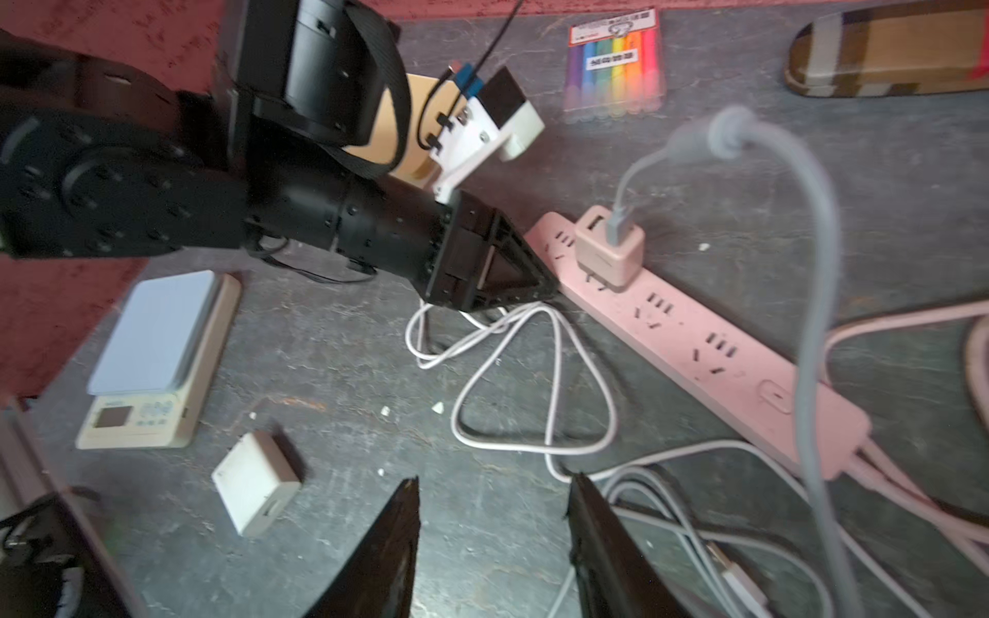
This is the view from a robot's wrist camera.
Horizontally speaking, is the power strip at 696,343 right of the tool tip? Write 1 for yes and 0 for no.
1
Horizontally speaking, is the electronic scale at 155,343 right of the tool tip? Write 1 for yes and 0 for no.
0
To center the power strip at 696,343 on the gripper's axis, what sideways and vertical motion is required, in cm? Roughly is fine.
13 right and 3 down
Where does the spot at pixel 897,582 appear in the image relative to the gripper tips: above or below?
below
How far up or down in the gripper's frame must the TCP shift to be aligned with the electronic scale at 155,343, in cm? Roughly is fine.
11 down
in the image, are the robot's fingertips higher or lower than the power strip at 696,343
lower
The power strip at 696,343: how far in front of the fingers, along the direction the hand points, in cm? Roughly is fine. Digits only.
12
